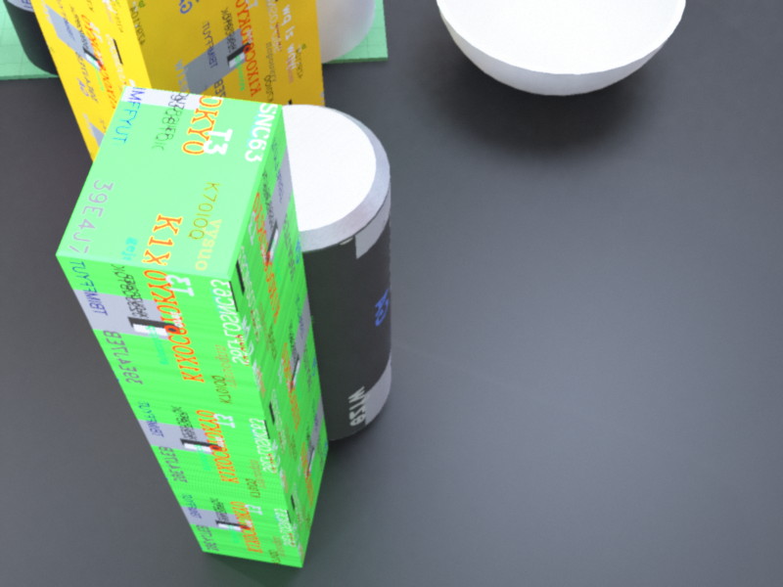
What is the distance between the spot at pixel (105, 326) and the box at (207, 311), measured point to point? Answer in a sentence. The Euclidean distance from the spot at pixel (105, 326) to the box at (207, 311) measures 2.9 cm.
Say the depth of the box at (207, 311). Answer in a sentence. From the lens, the box at (207, 311) is about 21.6 cm away.
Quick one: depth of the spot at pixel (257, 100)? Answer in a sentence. By my estimate, the spot at pixel (257, 100) is 39.0 cm from the camera.
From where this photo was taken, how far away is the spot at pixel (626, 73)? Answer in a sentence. The scene depth at the spot at pixel (626, 73) is 45.0 cm.
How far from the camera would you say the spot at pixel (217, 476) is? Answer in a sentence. In camera coordinates, the spot at pixel (217, 476) has a depth of 30.0 cm.
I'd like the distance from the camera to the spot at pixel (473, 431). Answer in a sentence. Looking through the camera, the spot at pixel (473, 431) is about 39.2 cm away.
